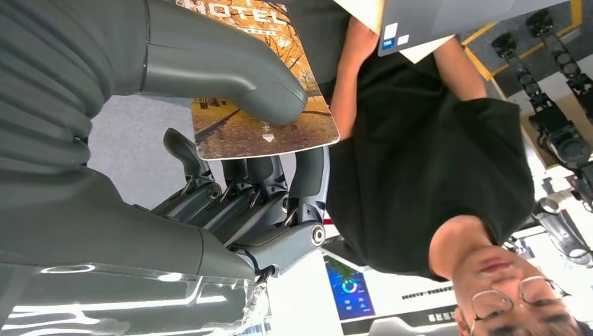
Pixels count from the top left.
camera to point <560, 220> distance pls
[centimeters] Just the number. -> 166.9
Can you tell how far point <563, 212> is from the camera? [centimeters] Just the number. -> 170.9
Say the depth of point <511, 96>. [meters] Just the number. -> 2.378
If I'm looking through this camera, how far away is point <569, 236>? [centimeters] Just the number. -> 164.5
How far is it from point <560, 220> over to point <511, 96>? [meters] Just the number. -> 1.149
